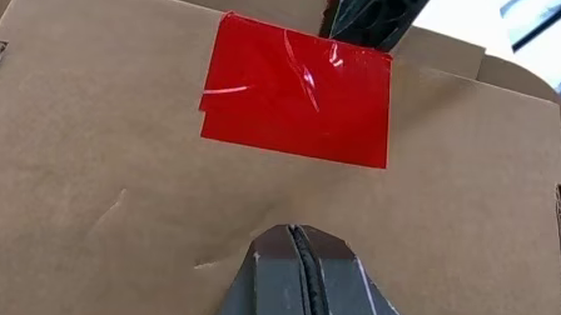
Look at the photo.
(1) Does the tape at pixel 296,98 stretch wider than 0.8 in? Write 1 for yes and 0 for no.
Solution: 1
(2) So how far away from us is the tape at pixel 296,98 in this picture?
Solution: The camera is 4.6 in from the tape at pixel 296,98.
